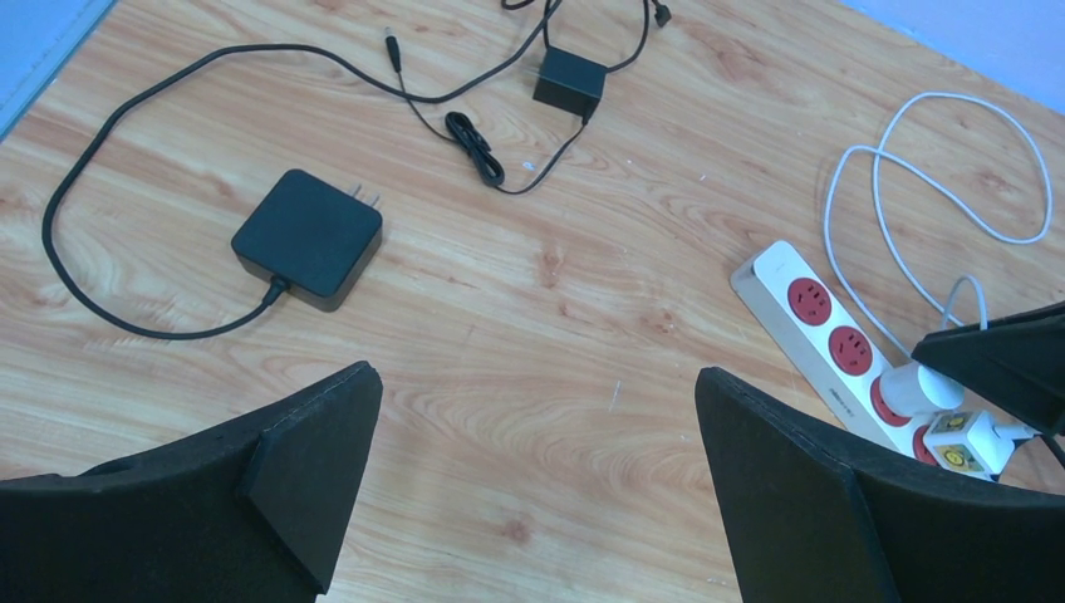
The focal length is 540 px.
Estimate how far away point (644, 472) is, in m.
0.344
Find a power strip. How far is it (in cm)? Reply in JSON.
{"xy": [796, 308], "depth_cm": 38.2}
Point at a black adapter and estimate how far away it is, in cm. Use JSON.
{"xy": [308, 235], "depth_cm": 30.2}
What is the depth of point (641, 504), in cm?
33.7
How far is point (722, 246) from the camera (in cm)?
42.0
